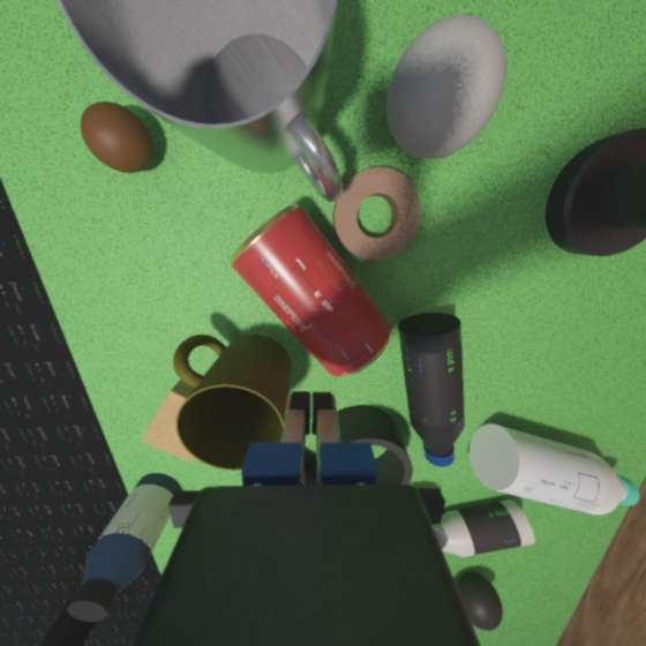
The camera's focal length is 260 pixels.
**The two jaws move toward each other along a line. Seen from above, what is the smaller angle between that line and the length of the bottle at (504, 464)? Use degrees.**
18 deg.

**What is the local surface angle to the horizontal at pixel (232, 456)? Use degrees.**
90 deg.

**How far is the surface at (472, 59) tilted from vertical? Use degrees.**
83 deg.

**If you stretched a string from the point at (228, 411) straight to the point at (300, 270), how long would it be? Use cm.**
15.4 centimetres.

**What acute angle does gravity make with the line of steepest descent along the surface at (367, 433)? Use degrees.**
2 deg.

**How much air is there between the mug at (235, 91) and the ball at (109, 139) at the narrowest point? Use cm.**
3.6 centimetres.

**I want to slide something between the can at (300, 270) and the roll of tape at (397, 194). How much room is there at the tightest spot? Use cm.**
1.1 centimetres.

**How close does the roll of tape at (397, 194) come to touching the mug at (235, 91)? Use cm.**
1.5 centimetres.

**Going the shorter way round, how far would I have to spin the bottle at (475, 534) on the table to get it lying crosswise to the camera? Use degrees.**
13 deg.

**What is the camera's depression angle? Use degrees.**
70 deg.

